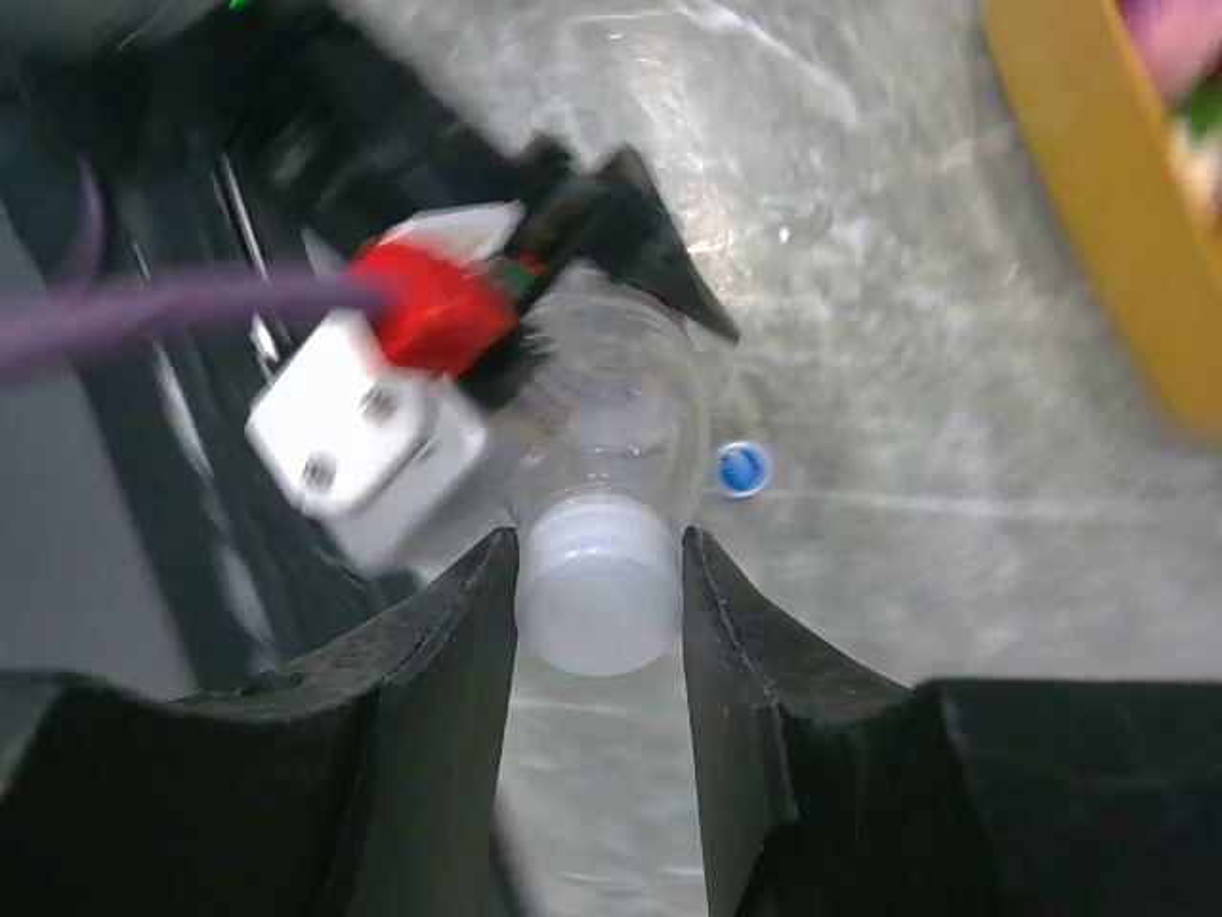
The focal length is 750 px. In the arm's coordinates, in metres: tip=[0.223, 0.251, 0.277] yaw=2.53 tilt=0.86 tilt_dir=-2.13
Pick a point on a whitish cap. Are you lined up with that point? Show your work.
Whitish cap: at (598, 597)
Spot straight below the gripper: (598, 547)
Gap right in the image ≈ 0.003 m
Gap up in the image ≈ -0.005 m
Image right, in the arm's axes = (cos(yaw), sin(yaw)) = (cos(2.53), sin(2.53)) = (-0.819, 0.574)
Image up, in the arm's axes = (-sin(yaw), cos(yaw)) = (-0.574, -0.819)
Move = gap right * image right + gap up * image up = 0.003 * (-0.819, 0.574) + (-0.005) * (-0.574, -0.819) = (0.000, 0.006) m
Target = tip + move = (0.223, 0.251) + (0.000, 0.006) = (0.223, 0.257) m
Distance to move = sqrt(0.000^2 + 0.006^2) = 0.006 m
Lined up (within 0.02 m)? 0.006 < 0.02, so yes
